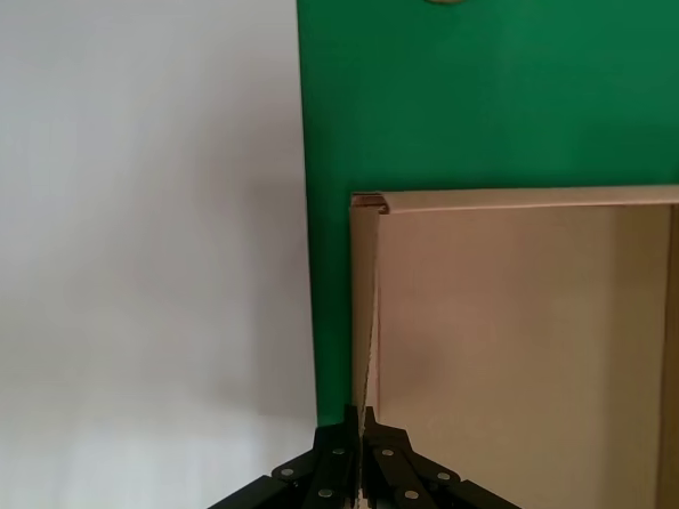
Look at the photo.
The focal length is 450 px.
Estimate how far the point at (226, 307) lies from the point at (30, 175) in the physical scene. 3.7 in
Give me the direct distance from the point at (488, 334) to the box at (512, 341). 0.5 in
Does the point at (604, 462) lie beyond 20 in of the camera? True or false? false
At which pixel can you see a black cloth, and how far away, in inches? not visible
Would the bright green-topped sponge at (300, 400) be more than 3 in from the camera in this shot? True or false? no bright green-topped sponge visible
